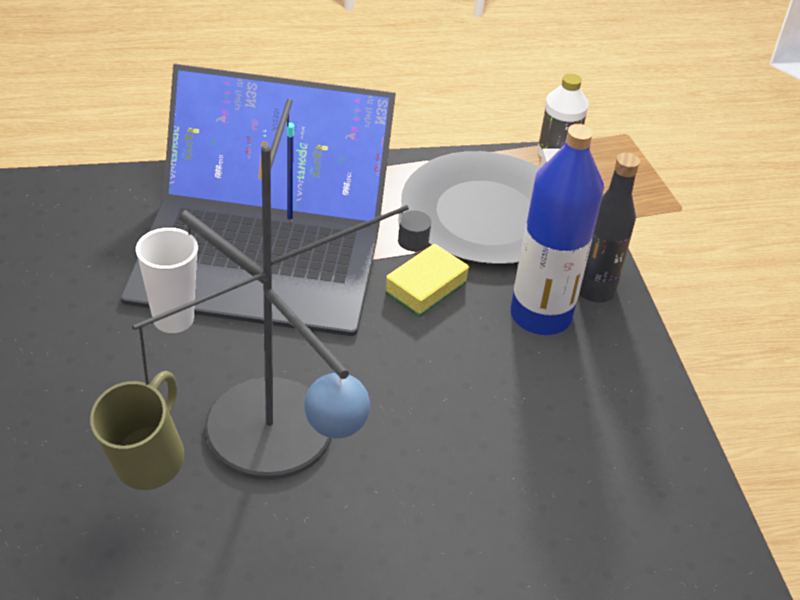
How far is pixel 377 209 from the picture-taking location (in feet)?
5.632

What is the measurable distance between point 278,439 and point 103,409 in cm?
27.0

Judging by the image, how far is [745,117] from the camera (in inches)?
124.22

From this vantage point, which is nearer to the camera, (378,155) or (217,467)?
(217,467)

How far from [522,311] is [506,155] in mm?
363

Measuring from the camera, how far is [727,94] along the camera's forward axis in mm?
3231

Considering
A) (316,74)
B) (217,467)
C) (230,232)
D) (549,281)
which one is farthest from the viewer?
(316,74)

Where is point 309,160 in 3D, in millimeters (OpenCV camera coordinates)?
(-132, -204, 1707)

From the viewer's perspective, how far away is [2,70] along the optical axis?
10.079 ft

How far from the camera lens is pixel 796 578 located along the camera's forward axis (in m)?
2.104

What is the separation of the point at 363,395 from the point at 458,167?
2.452 ft

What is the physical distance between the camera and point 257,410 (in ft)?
4.776

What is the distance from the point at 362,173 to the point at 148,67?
5.291 feet

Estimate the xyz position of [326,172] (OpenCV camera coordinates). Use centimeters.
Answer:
(-10.8, -18.7, 170.9)

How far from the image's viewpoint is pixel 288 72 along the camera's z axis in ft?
10.362

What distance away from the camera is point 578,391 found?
1535 mm

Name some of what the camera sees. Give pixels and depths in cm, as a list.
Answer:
- sponge [426, 280]: 161.8 cm
- pencil [290, 172]: 131.3 cm

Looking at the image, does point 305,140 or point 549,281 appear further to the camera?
point 305,140
